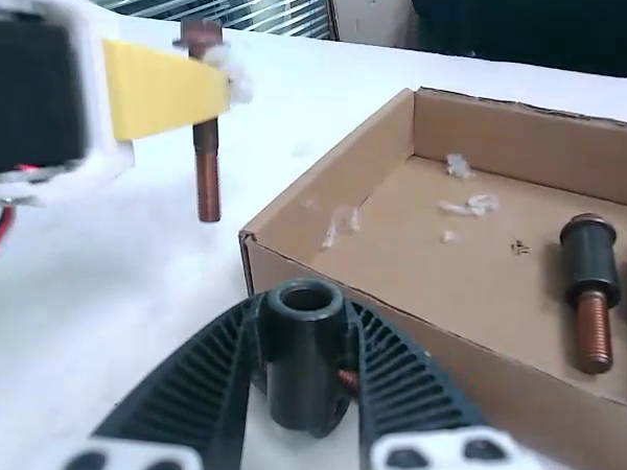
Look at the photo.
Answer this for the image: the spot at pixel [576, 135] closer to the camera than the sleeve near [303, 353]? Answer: nope
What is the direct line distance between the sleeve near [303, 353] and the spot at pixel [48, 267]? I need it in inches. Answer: About 7.6 inches, straight-line.
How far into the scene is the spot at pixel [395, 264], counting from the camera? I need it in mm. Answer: Estimated at 234 millimeters.
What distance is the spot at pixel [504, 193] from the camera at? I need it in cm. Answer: It's roughly 27.7 centimeters from the lens.
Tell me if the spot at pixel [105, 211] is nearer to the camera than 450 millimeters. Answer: yep
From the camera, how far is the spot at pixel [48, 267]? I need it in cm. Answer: The depth is 25.2 centimeters.
